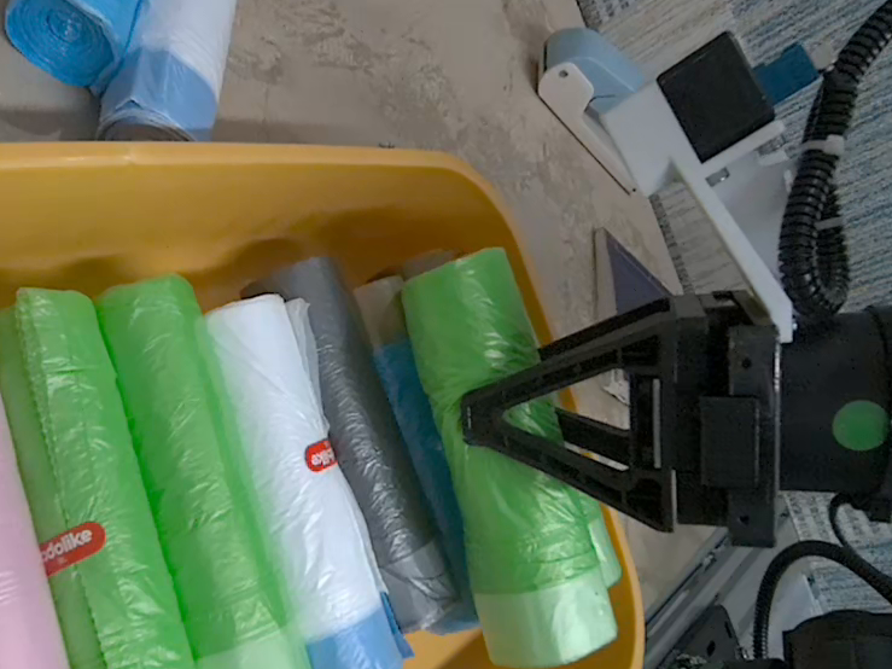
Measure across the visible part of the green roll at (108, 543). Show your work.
True span: about 3.3 cm
Edge pixels: (45, 562), (155, 529)
Span in the image = sqrt((155 - 45)^2 + (562 - 529)^2) = 115 px
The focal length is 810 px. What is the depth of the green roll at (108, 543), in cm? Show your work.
Depth = focal length * true span / span in the image = 810 * 3.3 / 115 = 23.2 cm
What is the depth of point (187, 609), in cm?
26.5
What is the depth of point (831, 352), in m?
0.253
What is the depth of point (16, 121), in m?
0.312
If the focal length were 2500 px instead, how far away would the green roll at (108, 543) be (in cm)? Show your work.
Depth = focal length * true span / span in the image = 2500 * 3.3 / 115 = 71.7 cm
